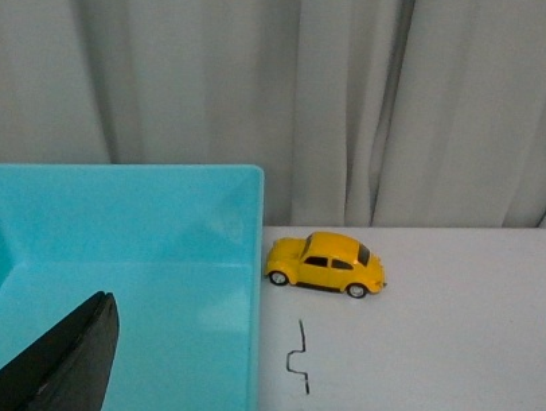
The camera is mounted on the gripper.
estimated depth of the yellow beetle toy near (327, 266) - 18.0 in
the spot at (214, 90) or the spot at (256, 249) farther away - the spot at (214, 90)
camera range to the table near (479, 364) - 16.5 in
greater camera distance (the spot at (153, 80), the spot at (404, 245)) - the spot at (404, 245)
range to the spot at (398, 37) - 17.6 in
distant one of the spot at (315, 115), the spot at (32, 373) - the spot at (315, 115)
